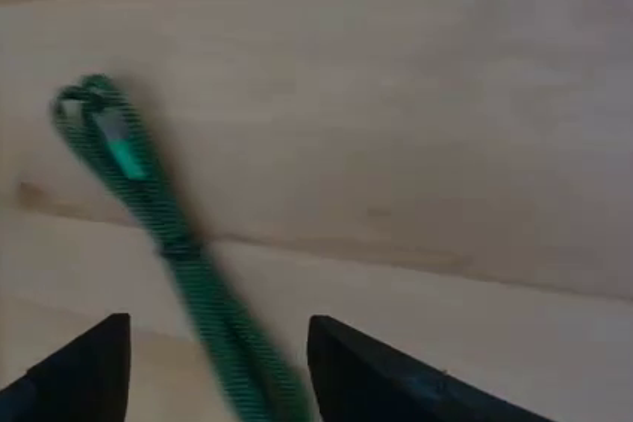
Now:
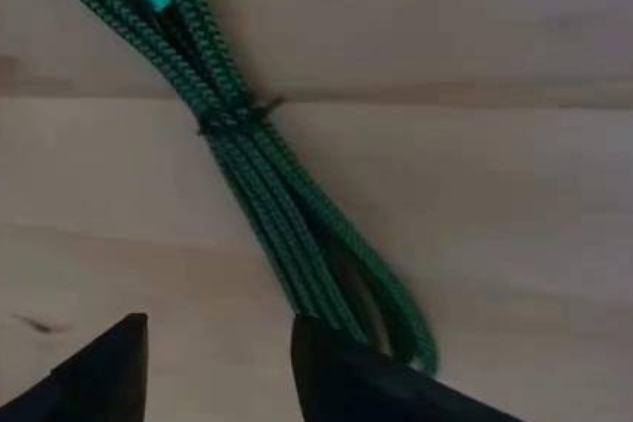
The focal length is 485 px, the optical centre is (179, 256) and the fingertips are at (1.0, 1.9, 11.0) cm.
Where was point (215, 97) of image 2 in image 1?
[168, 235]
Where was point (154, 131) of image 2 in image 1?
[130, 251]
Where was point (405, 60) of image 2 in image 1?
[291, 223]
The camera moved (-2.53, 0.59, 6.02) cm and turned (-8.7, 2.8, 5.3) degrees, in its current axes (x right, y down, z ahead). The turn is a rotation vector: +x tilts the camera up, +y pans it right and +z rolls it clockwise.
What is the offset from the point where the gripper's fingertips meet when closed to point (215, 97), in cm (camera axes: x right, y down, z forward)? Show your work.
Same point in image 1: (168, 235)
Lens distortion: small
Corrected for the turn = (168, 235) rotated by (8.7, -2.8, -5.3) degrees = (138, 162)
Shift in x = 138 - 215 = -77 px
Pixels from centre = 138 - 179 = -41 px
Depth = (focal length * move right - pixels from centre * move ahead) / shift = (485 * (-2.53) - (-41) * 6.02) / (-77) = (-1227.05 - (-246.82)) / (-77) = -980.23 / (-77) = 12.7 cm
Right of the camera = (x - centre x) * depth / focal length = (215 - 179) * 12.7 / 485 = 0.9 cm
Down from the camera = (y - centre y) * depth / focal length = (97 - 256) * 12.7 / 485 = -4.2 cm
Offset = (right, down, depth) - fingertips = (0.9, -4.2, 12.7) - (1.0, 1.9, 11.0) = (-0.1, -6.1, 1.7) cm
Would closing now pinch that exact spot? no
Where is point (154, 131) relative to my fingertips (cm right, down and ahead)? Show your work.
Same point in image 1: (130, 251)
Lens distortion: small
Corrected for the turn = (130, 251) rotated by (8.7, -2.8, -5.3) degrees = (101, 182)
Shift in x = 101 - 154 = -53 px
Pixels from centre = 101 - 179 = -78 px
Depth = (focal length * move right - pixels from centre * move ahead) / shift = (485 * (-2.53) - (-78) * 6.02) / (-53) = (-1227.05 - (-469.56)) / (-53) = -757.49 / (-53) = 14.3 cm
Right of the camera = (x - centre x) * depth / focal length = (154 - 179) * 14.3 / 485 = -0.7 cm
Down from the camera = (y - centre y) * depth / focal length = (131 - 256) * 14.3 / 485 = -3.7 cm
Offset = (right, down, depth) - fingertips = (-0.7, -3.7, 14.3) - (1.0, 1.9, 11.0) = (-1.7, -5.6, 3.3) cm
Would closing now pinch that exact spot? no
